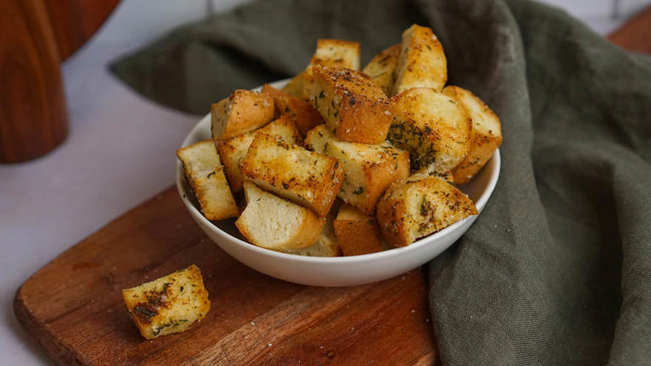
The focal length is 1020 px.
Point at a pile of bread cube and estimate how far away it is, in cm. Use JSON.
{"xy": [345, 152], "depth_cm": 46.4}
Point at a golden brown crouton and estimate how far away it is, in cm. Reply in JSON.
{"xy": [420, 208], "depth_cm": 45.0}
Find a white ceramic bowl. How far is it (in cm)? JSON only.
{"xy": [339, 263], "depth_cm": 45.2}
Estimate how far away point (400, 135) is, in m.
0.486
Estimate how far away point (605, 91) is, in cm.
60.7
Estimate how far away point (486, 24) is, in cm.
60.7
